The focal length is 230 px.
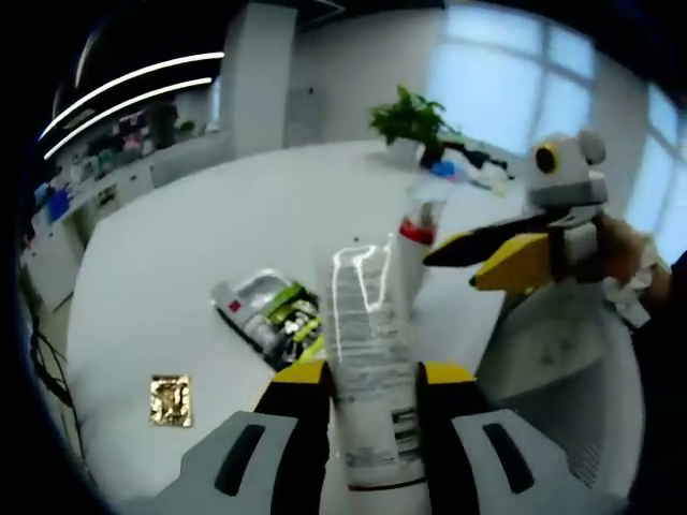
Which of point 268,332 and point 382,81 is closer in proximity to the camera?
point 268,332

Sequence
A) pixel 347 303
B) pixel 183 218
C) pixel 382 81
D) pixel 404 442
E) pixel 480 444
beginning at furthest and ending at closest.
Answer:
pixel 382 81 → pixel 183 218 → pixel 347 303 → pixel 404 442 → pixel 480 444

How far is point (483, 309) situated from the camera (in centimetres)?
31.6

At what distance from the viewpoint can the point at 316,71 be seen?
7.194 feet

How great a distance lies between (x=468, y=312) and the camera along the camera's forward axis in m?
0.310

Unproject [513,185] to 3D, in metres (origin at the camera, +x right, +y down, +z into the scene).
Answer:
(0.866, -0.466, 1.073)

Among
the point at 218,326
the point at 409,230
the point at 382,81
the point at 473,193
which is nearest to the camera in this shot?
the point at 409,230

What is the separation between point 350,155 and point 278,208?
25.91 inches

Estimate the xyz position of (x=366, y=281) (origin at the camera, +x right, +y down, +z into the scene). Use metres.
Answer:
(0.001, 0.010, 0.133)

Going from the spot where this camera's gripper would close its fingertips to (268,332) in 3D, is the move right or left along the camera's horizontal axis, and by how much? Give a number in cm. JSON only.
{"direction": "left", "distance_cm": 10.4}

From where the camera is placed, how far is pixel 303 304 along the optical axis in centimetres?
28.8

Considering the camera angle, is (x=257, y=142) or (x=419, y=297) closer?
(x=419, y=297)

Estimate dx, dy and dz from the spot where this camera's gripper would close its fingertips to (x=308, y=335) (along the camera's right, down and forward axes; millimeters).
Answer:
(-64, 32, 130)

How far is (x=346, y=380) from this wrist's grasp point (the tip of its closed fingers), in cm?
2.6

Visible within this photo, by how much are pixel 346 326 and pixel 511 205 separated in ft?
3.026

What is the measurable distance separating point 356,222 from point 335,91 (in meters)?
2.774

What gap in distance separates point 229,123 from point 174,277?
8.372ft

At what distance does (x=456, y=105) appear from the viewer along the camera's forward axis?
1725 millimetres

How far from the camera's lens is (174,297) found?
0.259 m

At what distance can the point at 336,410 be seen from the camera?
95 mm

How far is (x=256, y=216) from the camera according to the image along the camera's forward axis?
1.524ft

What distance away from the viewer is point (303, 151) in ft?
3.325

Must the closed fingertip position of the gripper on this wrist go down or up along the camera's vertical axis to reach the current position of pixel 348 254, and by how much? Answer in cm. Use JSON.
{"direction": "up", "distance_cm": 5.7}

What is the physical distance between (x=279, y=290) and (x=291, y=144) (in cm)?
346.5

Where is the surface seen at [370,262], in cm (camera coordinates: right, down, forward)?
(0.3, -0.2, 14.1)

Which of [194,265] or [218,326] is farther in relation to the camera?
[194,265]

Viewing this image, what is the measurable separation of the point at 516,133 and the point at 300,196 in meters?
2.141
